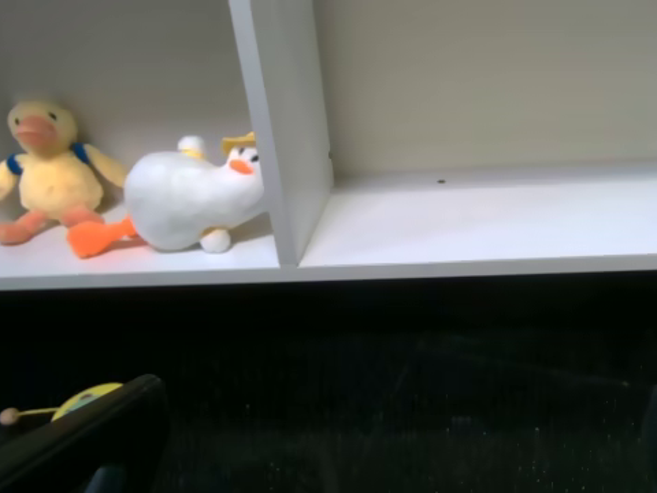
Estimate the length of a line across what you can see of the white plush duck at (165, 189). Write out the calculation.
Real size ≈ 7.6 cm
Endpoints: (164, 152), (167, 250)
Size in pixels = √((167 - 164)² + (250 - 152)²) = 98 px
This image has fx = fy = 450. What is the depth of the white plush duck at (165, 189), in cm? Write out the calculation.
Distance from the camera = focal length · real size / size in pixels = 450 · 7.6 / 98 = 34.9 cm
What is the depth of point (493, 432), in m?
0.290
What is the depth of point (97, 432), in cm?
7.7
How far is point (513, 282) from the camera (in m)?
0.425
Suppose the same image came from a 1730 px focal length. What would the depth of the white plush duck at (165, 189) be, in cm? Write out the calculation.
Distance from the camera = focal length · real size / size in pixels = 1730 · 7.6 / 98 = 134.2 cm
